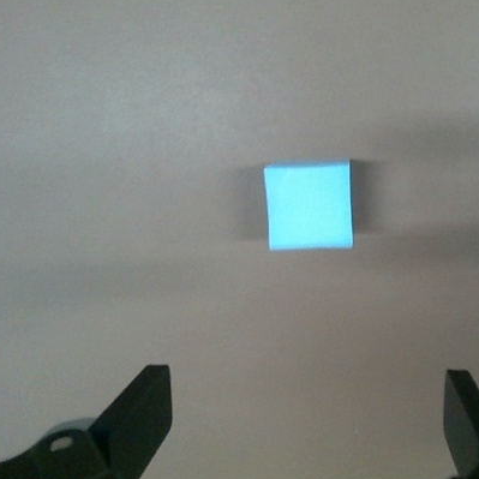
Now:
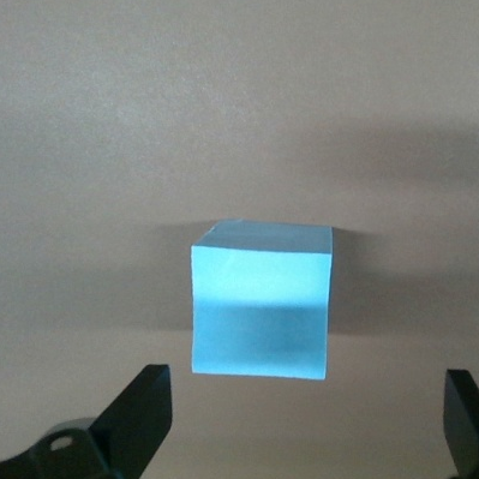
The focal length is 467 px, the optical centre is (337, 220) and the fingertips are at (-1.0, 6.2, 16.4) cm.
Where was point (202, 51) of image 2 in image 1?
[254, 50]
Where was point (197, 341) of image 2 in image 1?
[272, 228]
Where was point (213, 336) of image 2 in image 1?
[280, 225]
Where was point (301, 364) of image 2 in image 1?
[336, 237]
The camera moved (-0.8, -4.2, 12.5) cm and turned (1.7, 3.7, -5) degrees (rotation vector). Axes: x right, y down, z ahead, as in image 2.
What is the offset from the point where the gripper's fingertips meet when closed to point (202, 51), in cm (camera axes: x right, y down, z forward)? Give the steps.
Same point in image 1: (254, 50)
Lens distortion: small
With the camera's turn undone = (254, 50) rotated by (-1.7, -3.7, 5) degrees = (238, 56)
Parallax in x = 238 - 202 = 36 px
Pixels from centre = 238 - 337 = -99 px
Depth = (focal length · move right - pixels from centre · move ahead) / parallax = (467 · (-0.8) - (-99) · 12.5) / 36 = (-373.6 - (-1237.5)) / 36 = 863.9 / 36 = 24.0 cm
Right of the camera = (x - centre x) · depth / focal length = (202 - 337) · 24.0 / 467 = -6.9 cm
Down from the camera = (y - centre y) · depth / focal length = (51 - 220) · 24.0 / 467 = -8.7 cm
From the fingertips = (right, down, depth) - fingertips = (-6.9, -8.7, 24.0) - (-1.0, 6.2, 16.4) = (-5.9, -14.9, 7.6) cm
Between the fingers? no
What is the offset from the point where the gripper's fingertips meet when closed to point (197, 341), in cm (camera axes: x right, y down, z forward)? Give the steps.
Same point in image 1: (272, 228)
Lens distortion: small
With the camera's turn undone = (272, 228) rotated by (-1.7, -3.7, 5) degrees = (240, 235)
Parallax in y = 235 - 341 = -106 px
Pixels from centre = 235 - 220 = 15 px
Depth = (focal length · move down - pixels from centre · move ahead) / parallax = (467 · (-4.2) - 15 · 12.5) / (-106) = (-1961.4 - 187.5) / (-106) = -2148.9 / (-106) = 20.3 cm
Right of the camera = (x - centre x) · depth / focal length = (197 - 337) · 20.3 / 467 = -6.1 cm
Down from the camera = (y - centre y) · depth / focal length = (341 - 220) · 20.3 / 467 = 5.3 cm
From the fingertips = (right, down, depth) - fingertips = (-6.1, 5.3, 20.3) - (-1.0, 6.2, 16.4) = (-5.1, -0.9, 3.9) cm
Between the fingers? no
